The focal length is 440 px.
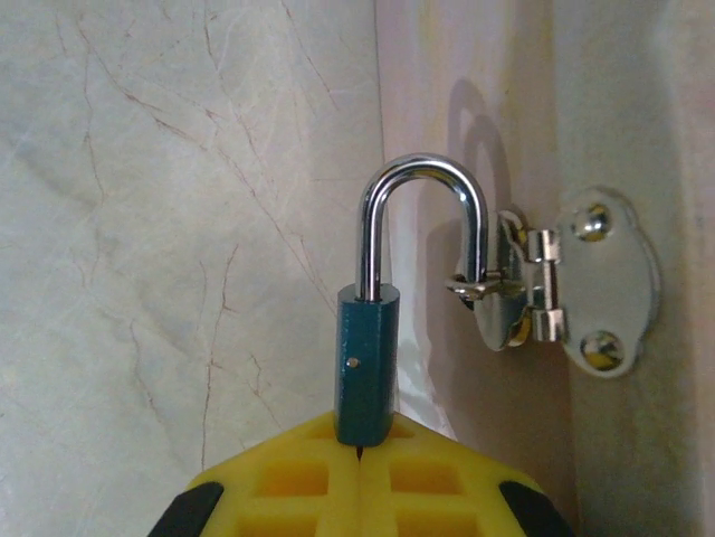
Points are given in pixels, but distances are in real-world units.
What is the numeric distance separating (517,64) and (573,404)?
51 millimetres

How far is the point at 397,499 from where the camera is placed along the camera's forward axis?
0.060 metres

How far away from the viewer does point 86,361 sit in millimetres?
103

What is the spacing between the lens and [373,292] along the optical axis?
0.072m

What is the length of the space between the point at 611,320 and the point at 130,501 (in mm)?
113

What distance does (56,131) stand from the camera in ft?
0.333

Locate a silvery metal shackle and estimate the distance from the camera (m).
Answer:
(370, 246), 0.071 m

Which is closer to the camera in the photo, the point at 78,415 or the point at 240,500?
the point at 240,500

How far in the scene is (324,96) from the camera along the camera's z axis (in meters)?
0.121

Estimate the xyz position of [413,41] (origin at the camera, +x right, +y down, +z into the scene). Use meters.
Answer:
(0.015, -0.054, 0.103)

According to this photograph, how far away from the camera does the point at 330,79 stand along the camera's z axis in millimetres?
122

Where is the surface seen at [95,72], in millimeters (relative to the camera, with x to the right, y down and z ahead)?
(-61, -47, 104)

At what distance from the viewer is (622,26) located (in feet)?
0.162

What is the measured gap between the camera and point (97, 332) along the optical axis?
104 millimetres

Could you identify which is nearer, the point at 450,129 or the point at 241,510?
the point at 241,510

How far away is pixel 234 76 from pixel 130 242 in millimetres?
50

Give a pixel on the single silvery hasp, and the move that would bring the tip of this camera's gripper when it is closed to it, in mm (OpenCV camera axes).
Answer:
[525,293], offset (24, -32, -29)

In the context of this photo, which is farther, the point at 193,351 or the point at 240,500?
the point at 193,351

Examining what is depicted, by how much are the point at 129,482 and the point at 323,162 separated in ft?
0.312
